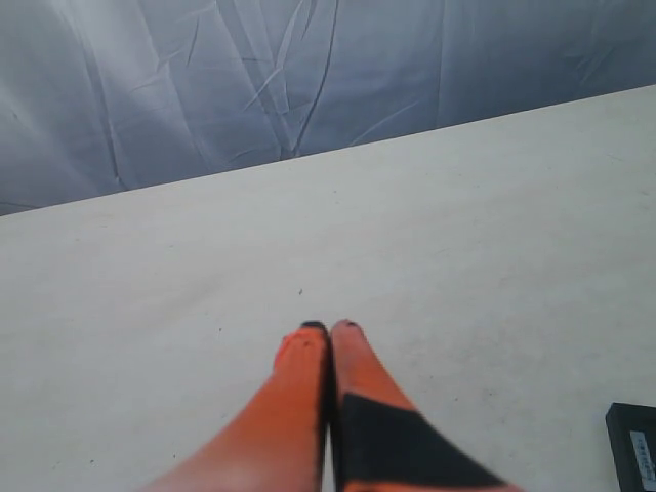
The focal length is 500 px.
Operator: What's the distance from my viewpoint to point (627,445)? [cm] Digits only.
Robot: 35.1
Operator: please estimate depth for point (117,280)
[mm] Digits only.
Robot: 533
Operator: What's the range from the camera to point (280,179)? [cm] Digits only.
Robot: 64.4
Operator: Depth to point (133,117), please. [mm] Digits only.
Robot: 725
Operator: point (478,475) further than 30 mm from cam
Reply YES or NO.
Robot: YES
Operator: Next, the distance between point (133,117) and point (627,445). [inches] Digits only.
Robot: 26.9
